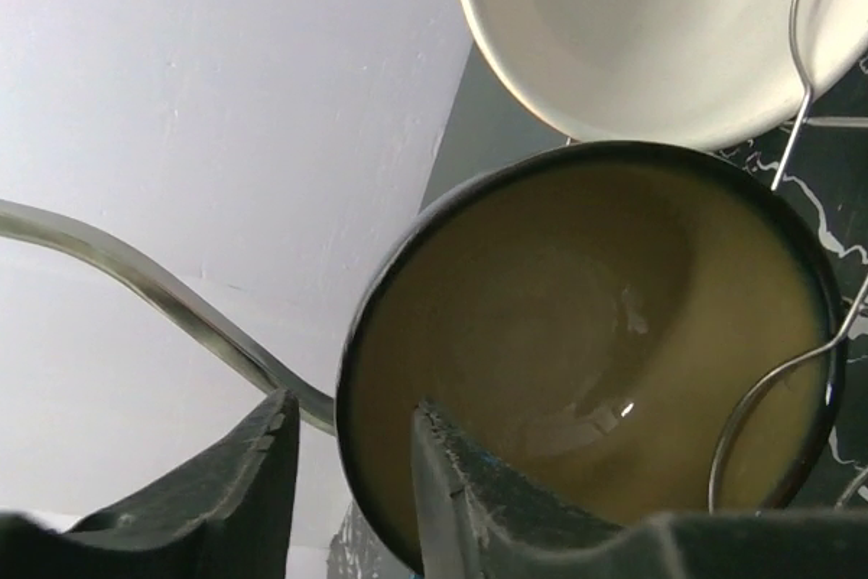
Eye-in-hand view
Q1. Say whether the arm needs to shift left or right to align with the white bowl located at column 657, row 46.
A) right
B) left
A1. A)

Q2. Estimate the distance from the camera to the beige bowl located at column 585, row 335.
A) 43 centimeters
B) 27 centimeters
C) 17 centimeters
A2. C)

Q3. Determine the axial distance between the fingertips and the white bowl located at column 657, row 46.
A) 3 centimeters
B) 6 centimeters
C) 11 centimeters
A3. C)

Q4. Is my end effector aligned on the beige bowl located at column 585, row 335 inside 2.8 centimeters?
A) No
B) Yes
A4. A)

